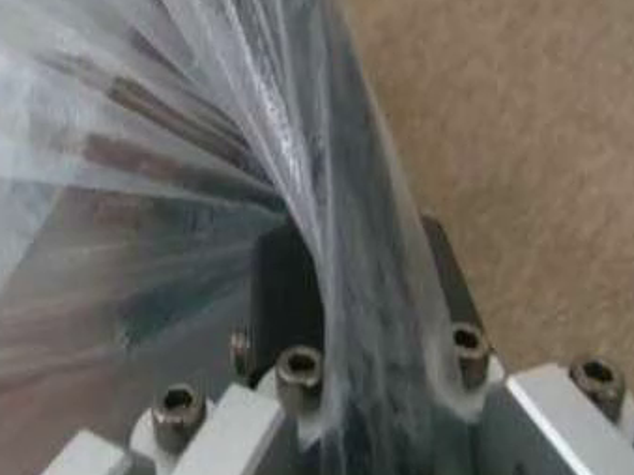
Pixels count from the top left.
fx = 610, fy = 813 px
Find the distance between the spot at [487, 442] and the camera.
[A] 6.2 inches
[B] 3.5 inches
B
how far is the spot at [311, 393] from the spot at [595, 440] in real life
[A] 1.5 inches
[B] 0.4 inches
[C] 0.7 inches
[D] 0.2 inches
A
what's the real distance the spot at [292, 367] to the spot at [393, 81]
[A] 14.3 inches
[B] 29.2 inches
A
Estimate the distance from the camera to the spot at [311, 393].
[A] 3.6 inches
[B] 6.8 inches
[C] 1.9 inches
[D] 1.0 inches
A
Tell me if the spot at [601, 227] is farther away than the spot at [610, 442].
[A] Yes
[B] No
A
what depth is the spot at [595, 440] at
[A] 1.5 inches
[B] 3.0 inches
B
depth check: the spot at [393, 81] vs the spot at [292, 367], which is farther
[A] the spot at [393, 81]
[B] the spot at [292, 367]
A
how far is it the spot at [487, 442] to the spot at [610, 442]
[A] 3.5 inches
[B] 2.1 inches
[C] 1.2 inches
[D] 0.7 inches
D
